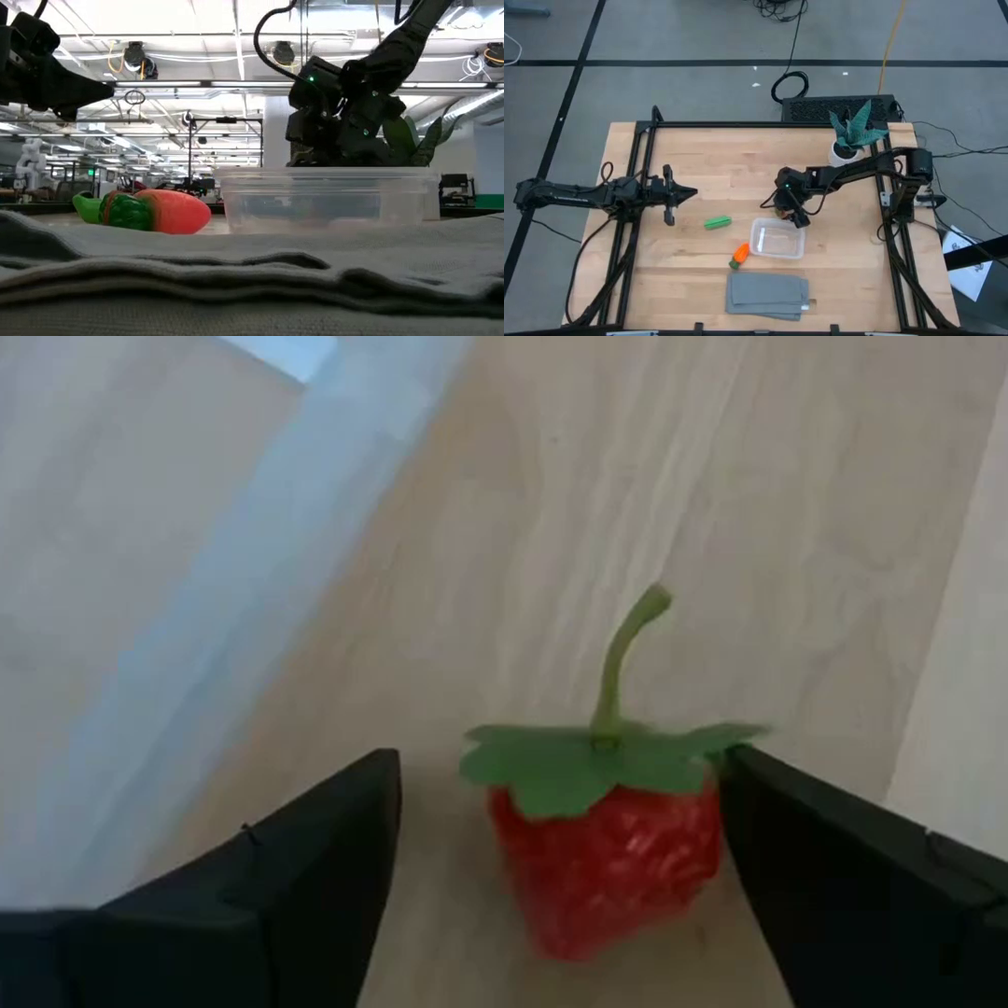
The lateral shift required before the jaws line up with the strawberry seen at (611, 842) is 0.4 centimeters right.
